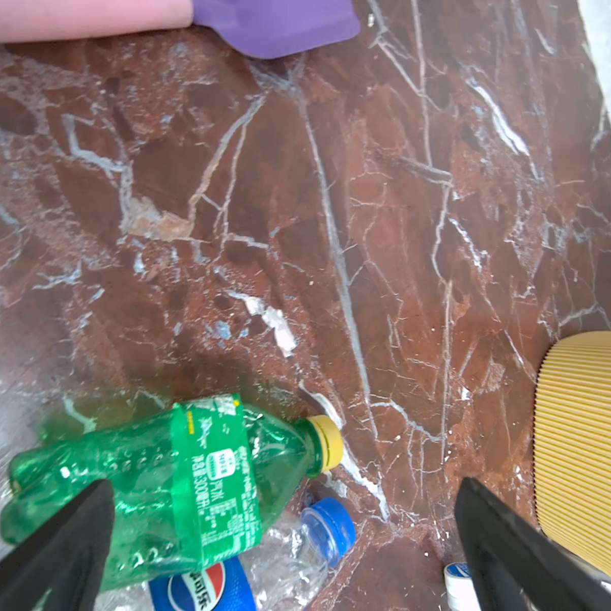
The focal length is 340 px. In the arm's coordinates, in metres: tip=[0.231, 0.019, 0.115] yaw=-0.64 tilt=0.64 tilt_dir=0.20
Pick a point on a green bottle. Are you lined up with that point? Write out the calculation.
Green bottle: at (204, 467)
Going straight down, the gripper lands at: (204, 416)
Error right in the picture ≈ -0.001 m
Error up in the picture ≈ -0.020 m
Picture right, in the arm's axes = (cos(yaw), sin(yaw)) = (cos(-0.64), sin(-0.64)) = (0.802, -0.597)
Picture up, in the arm's axes = (-sin(yaw), cos(yaw)) = (0.597, 0.802)
Move = error right * picture right + error up * picture up = -0.001 * (0.802, -0.597) + (-0.020) * (0.597, 0.802) = (-0.013, -0.015) m
New position = tip + move = (0.231, 0.019) + (-0.013, -0.015) = (0.218, 0.004) m
Length of the move = sqrt((-0.013)^2 + (-0.015)^2) = 0.01985 m
Lined up (within 0.02 m)? 0.01985 < 0.02, so yes
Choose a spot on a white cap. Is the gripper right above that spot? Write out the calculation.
White cap: at (455, 584)
Going straight down, the gripper lands at: (204, 416)
Error right in the picture ≈ 0.204 m
Error up in the picture ≈ -0.159 m
Picture right, in the arm's axes = (cos(yaw), sin(yaw)) = (cos(-0.64), sin(-0.64)) = (0.802, -0.597)
Picture up, in the arm's axes = (-sin(yaw), cos(yaw)) = (0.597, 0.802)
Move = error right * picture right + error up * picture up = 0.204 * (0.802, -0.597) + (-0.159) * (0.597, 0.802) = (0.069, -0.249) m
New position = tip + move = (0.231, 0.019) + (0.069, -0.249) = (0.300, -0.230) m
Length of the move = sqrt(0.069^2 + (-0.249)^2) = 0.258 m
Lined up (within 0.02 m)? 0.258 >= 0.02, so no
